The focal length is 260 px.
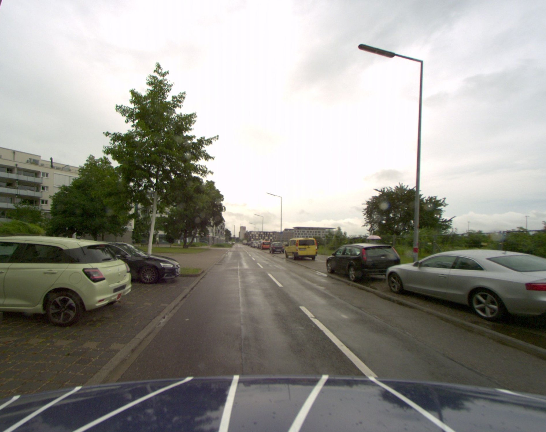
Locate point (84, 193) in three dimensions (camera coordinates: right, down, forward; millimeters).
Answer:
(-29555, -3599, 37879)

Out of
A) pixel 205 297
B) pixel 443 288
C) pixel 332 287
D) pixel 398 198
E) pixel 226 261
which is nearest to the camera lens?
pixel 443 288

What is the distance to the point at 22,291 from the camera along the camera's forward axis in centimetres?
367

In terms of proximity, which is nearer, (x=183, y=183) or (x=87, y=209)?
(x=183, y=183)

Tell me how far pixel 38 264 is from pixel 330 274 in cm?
1211

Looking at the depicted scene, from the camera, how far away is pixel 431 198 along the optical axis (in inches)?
1942

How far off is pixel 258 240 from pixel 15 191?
5465 centimetres

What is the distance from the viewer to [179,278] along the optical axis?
9.58 meters

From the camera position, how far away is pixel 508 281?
5.68m

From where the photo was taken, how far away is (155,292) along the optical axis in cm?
774

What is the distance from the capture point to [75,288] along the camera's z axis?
3.84m

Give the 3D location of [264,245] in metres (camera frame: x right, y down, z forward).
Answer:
(-2.16, 5.93, 51.92)

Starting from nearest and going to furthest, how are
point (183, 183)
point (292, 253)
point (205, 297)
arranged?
point (205, 297) < point (183, 183) < point (292, 253)

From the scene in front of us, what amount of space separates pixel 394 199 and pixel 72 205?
49.7m

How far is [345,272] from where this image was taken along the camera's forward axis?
468 inches

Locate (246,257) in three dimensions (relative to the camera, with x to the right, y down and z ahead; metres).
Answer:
(-2.79, 4.09, 25.62)

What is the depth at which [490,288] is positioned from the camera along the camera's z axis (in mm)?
5814

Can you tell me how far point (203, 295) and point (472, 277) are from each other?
22.0ft

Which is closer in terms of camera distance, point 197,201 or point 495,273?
point 495,273

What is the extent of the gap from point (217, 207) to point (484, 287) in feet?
132

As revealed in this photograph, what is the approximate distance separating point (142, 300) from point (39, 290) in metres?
2.98

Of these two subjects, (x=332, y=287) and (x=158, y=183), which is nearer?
(x=332, y=287)

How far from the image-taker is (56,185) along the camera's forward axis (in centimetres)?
4970
